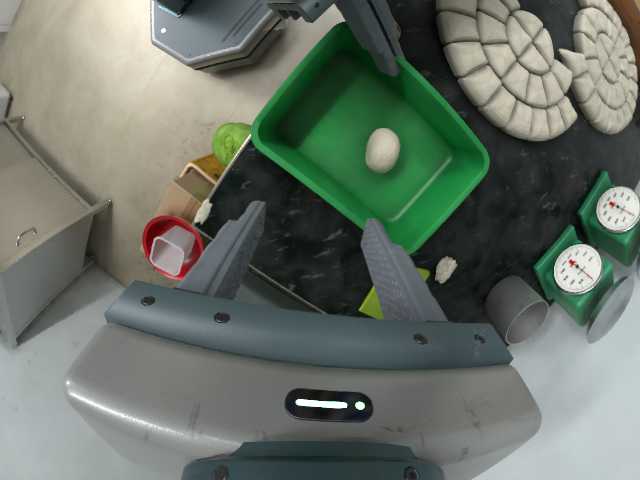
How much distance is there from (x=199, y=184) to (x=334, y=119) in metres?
0.74

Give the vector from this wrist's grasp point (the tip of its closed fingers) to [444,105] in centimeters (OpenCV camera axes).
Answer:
(14.4, -13.9, 4.8)

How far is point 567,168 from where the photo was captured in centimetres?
35.3

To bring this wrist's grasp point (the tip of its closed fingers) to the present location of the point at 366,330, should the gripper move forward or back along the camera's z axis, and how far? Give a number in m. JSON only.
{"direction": "back", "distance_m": 0.133}

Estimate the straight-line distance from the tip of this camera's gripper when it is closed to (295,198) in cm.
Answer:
17.9

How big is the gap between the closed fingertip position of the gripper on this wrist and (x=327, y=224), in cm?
18.9

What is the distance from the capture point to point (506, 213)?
15.45 inches

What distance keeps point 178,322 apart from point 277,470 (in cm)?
4.8

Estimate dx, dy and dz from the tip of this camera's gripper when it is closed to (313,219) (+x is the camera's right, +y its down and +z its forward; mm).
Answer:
(-5, -17, 184)

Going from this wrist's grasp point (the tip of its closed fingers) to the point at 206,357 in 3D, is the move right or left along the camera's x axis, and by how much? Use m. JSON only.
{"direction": "left", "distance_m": 0.023}

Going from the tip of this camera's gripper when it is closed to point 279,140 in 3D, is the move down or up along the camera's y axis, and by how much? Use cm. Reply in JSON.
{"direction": "up", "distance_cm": 11.5}

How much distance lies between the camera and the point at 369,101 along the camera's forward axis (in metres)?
0.32

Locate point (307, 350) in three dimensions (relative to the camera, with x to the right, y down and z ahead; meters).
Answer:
(-0.003, 0.028, 0.065)

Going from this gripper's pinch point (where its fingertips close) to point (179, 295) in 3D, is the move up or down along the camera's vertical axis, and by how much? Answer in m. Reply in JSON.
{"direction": "down", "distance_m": 0.029}

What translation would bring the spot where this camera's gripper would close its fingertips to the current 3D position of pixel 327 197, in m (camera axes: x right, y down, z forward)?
(0.012, -0.035, 0.093)

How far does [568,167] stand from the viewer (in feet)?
1.16

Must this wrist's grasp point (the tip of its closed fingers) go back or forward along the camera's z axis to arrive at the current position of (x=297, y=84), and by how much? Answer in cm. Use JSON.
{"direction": "forward", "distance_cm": 5.8}

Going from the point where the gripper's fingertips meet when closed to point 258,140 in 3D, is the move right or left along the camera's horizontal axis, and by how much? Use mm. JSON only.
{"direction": "left", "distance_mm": 62}

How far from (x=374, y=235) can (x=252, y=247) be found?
3.17 inches

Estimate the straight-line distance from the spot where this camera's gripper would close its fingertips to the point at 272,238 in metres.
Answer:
0.21
